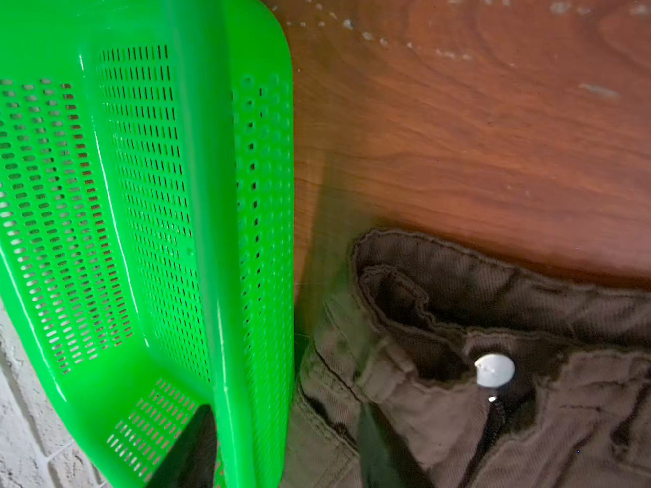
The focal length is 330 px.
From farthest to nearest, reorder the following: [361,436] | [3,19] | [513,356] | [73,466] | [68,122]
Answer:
[73,466] → [68,122] → [3,19] → [513,356] → [361,436]

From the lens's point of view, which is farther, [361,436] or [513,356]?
[513,356]

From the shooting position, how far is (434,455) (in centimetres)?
15.9

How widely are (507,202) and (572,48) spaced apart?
0.05m

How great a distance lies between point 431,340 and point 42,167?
0.971 ft

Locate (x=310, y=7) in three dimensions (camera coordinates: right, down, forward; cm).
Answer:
(-0.8, -10.4, 15.2)

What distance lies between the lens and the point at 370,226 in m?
0.18

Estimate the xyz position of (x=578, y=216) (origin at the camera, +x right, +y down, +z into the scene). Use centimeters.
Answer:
(9.5, -1.0, 13.7)

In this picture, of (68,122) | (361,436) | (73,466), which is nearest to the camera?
(361,436)

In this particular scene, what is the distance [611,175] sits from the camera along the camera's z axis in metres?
0.13

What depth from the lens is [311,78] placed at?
16.4 cm

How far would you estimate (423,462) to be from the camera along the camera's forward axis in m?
0.16

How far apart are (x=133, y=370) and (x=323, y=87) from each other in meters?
0.33

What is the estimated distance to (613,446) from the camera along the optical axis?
0.15 meters

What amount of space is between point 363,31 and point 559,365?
0.499ft

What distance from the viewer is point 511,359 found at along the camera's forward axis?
15.0cm

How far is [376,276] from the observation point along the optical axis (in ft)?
0.54

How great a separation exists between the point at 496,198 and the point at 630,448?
0.11 metres

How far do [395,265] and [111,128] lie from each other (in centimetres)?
24.3

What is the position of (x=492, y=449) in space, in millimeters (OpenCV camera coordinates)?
(77, 90, 167)

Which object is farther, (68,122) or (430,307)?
(68,122)

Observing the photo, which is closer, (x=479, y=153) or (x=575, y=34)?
(x=575, y=34)

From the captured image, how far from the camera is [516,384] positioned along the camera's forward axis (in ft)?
0.52
